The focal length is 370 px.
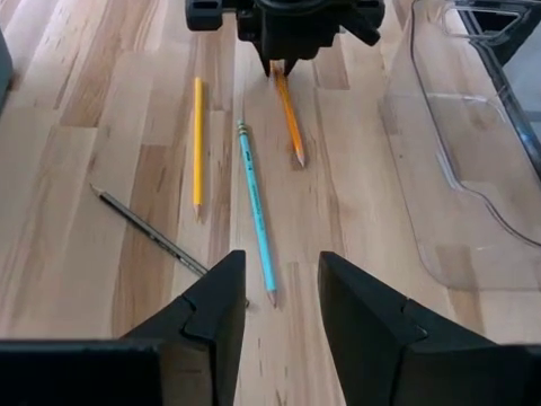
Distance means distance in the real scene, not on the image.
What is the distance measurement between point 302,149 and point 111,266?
207 millimetres

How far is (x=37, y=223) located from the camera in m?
0.29

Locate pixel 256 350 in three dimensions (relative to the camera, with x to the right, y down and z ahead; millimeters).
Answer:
(-11, 109, 268)

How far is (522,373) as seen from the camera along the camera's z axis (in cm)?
4.0

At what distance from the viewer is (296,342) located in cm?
27.5

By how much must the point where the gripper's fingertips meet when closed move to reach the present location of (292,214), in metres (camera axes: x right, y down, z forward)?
(0.014, -0.009, 0.218)

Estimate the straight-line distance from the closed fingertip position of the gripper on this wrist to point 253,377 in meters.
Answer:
0.18

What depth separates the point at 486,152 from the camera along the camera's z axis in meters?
0.39

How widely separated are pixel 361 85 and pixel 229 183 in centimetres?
20.4

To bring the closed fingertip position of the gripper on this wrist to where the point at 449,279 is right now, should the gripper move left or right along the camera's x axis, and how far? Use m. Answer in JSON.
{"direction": "right", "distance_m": 0.147}

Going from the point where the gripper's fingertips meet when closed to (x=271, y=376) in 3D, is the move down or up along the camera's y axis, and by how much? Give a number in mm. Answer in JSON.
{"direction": "down", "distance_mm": 105}

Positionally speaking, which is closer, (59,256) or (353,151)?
(59,256)

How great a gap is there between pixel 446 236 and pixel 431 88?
7.61 inches

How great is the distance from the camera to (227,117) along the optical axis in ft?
1.23

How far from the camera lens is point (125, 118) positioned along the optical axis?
1.174ft

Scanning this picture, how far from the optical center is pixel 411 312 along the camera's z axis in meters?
0.07

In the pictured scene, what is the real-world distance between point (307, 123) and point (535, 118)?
0.813 feet

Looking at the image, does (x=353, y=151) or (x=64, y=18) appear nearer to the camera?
(x=353, y=151)

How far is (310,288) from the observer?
29.7 cm

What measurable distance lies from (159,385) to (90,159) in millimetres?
338

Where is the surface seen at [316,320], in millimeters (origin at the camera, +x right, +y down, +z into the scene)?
(35, 92, 284)

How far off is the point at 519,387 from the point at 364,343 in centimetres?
3.8

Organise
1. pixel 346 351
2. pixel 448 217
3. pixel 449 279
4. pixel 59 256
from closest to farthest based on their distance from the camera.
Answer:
pixel 346 351 → pixel 59 256 → pixel 449 279 → pixel 448 217

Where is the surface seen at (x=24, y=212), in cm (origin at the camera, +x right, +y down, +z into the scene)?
(-20.7, 0.8, 29.6)

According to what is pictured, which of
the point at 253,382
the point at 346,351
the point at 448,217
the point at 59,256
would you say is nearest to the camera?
the point at 346,351

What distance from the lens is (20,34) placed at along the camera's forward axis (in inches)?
15.74

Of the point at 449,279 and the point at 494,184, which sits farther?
the point at 494,184
